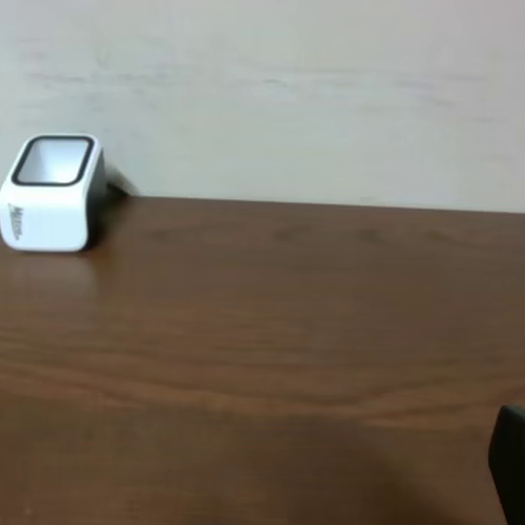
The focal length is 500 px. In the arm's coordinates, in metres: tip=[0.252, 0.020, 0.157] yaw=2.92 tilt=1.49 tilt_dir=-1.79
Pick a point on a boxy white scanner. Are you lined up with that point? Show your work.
Boxy white scanner: pixel (51, 192)
Going straight down, the gripper lands: below the picture
Gap right in the picture ≈ -0.177 m
Gap up in the picture ≈ 0.380 m
Picture right, in the arm's axes = (cos(yaw), sin(yaw)) = (cos(2.92), sin(2.92)) = (-0.976, 0.220)
Picture up, in the arm's axes = (-sin(yaw), cos(yaw)) = (-0.220, -0.976)
Move = gap right × picture right + gap up × picture up = -0.177 × (-0.976, 0.220) + 0.380 × (-0.220, -0.976) = (0.089, -0.410) m
Target = tip + move = (0.252, 0.020) + (0.089, -0.410) = (0.341, -0.390) m
Length of the move = √(0.089² + (-0.410)²) = 0.420 m
Lined up (within 0.02 m)? 0.420 ≥ 0.02, so no
